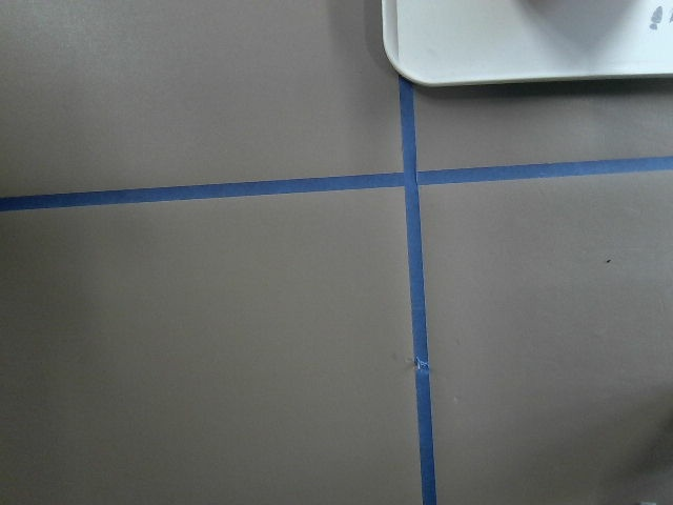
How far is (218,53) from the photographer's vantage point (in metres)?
0.352

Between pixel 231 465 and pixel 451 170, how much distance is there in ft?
0.871

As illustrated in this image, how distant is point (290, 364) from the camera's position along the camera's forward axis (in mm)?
354

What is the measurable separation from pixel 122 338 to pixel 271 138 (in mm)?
181

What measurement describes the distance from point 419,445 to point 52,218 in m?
0.313

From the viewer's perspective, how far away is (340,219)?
352 mm

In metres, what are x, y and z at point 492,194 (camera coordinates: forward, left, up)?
(0.349, -0.111, 0.044)

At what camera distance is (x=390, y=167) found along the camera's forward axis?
350mm

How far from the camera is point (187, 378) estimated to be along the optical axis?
356mm

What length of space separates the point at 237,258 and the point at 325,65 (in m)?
0.152

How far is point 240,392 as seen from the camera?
35.5 centimetres

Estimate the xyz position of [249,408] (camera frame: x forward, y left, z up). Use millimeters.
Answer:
(355, 63, -111)

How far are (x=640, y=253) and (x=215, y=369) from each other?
12.44 inches

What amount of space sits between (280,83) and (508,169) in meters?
0.174

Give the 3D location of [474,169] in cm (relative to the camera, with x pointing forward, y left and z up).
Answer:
(34.9, -9.8, 6.1)

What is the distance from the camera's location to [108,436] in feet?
1.172

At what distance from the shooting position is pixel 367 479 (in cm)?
35.3

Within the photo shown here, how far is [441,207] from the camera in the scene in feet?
1.147
